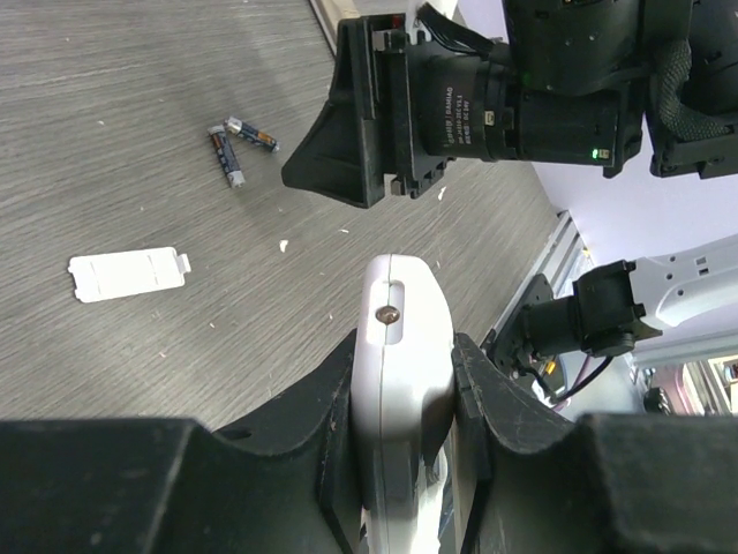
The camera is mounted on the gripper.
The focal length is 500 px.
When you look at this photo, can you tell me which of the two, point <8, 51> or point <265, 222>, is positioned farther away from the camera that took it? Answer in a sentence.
Of the pair point <8, 51> and point <265, 222>, the one farther out is point <265, 222>.
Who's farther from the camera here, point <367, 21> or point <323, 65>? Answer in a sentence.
As for point <367, 21> and point <323, 65>, the farther away is point <323, 65>.
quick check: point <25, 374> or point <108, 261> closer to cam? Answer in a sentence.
Of point <108, 261> and point <25, 374>, the one nearer the lens is point <25, 374>.
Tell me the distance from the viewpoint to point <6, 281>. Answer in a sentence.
The z-distance from the camera to point <6, 281> is 24.5 centimeters.
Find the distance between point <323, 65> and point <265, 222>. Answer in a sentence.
The distance of point <323, 65> from point <265, 222> is about 18.2 centimeters.
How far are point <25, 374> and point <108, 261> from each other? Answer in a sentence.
The vector from point <25, 374> to point <108, 261> has a length of 6.7 centimeters.
